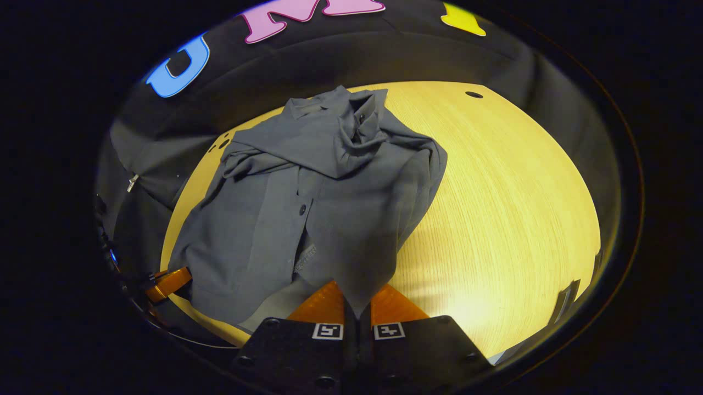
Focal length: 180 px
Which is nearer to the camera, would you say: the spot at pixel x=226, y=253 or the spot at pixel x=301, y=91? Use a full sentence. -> Looking at the spot at pixel x=226, y=253 and the spot at pixel x=301, y=91, the camera sits closer to the spot at pixel x=226, y=253.
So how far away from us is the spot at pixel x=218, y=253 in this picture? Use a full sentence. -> The distance from the camera to the spot at pixel x=218, y=253 is 0.208 m.
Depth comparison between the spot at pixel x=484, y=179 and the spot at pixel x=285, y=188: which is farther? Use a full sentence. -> Of the spot at pixel x=484, y=179 and the spot at pixel x=285, y=188, the one farther from the camera is the spot at pixel x=285, y=188.
